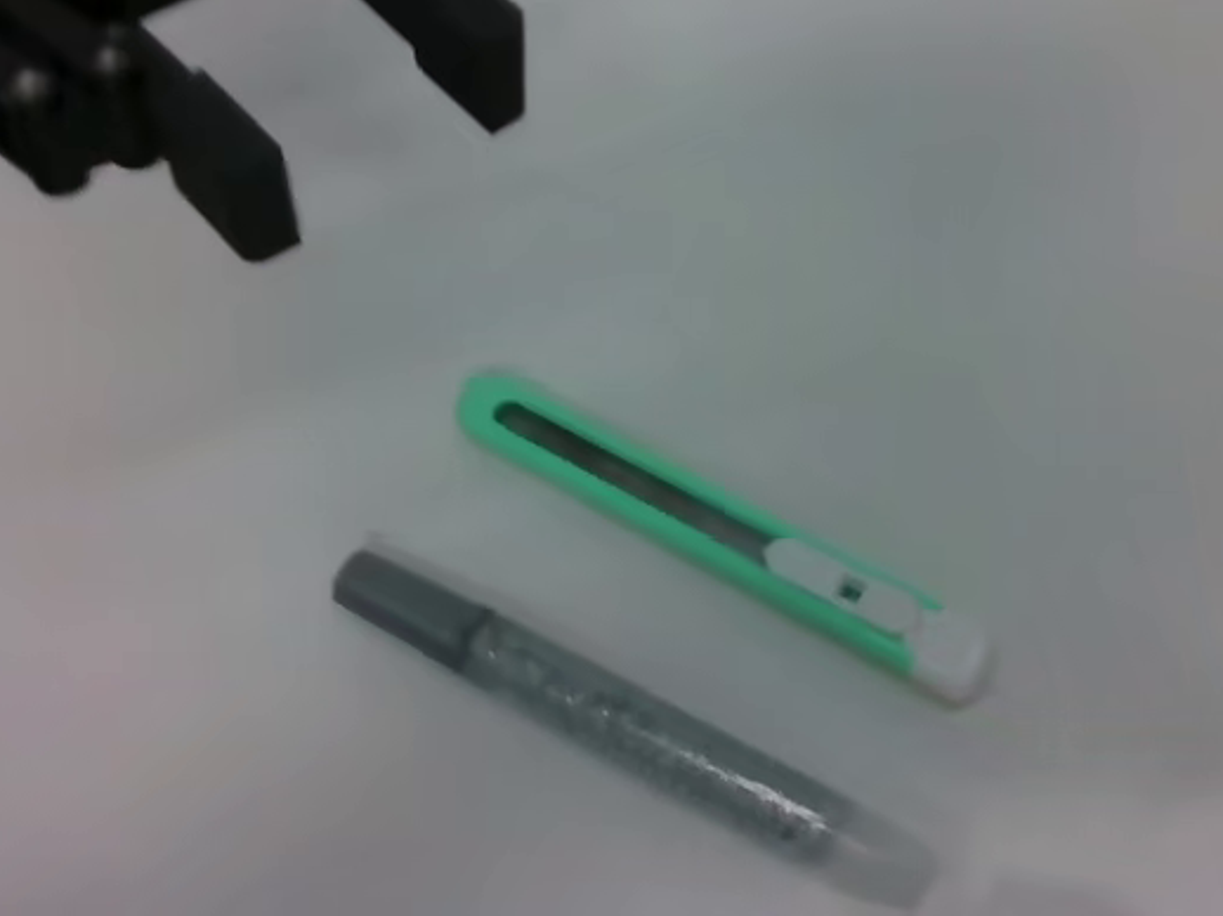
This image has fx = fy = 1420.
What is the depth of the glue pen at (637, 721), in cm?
25.8
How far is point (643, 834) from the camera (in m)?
0.274
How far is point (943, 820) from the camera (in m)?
0.272
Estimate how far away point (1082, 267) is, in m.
0.332
